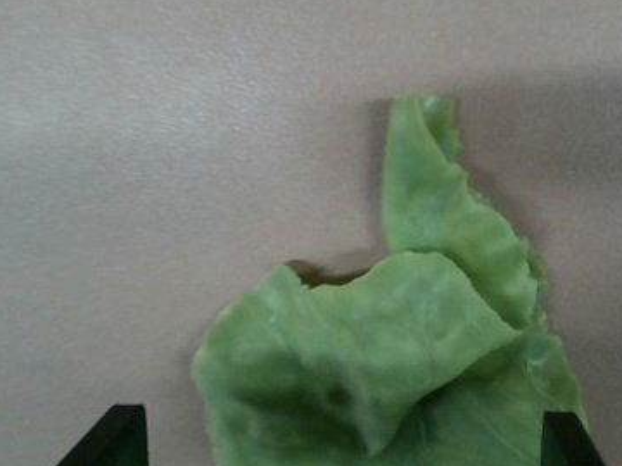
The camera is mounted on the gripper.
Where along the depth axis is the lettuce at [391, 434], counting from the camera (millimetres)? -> Close to 183 mm.
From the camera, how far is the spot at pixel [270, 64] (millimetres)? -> Estimated at 180 mm.
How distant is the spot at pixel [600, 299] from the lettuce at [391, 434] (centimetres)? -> About 6.8 cm.
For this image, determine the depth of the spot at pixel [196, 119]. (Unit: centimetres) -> The depth is 18.5 cm.
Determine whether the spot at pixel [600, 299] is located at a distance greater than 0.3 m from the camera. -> no
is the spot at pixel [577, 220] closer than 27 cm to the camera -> yes
